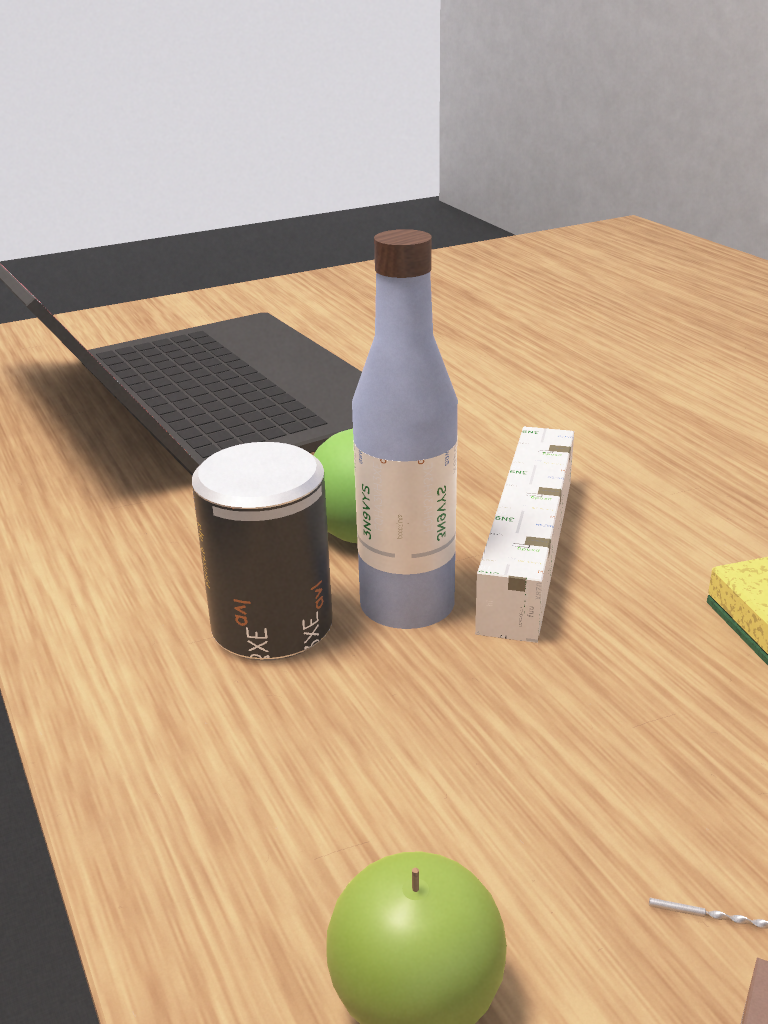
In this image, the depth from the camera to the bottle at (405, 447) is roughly 0.566 m.
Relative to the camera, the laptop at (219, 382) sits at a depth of 0.931 m.
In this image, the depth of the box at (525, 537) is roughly 0.630 m.
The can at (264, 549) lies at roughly 0.561 m from the camera.
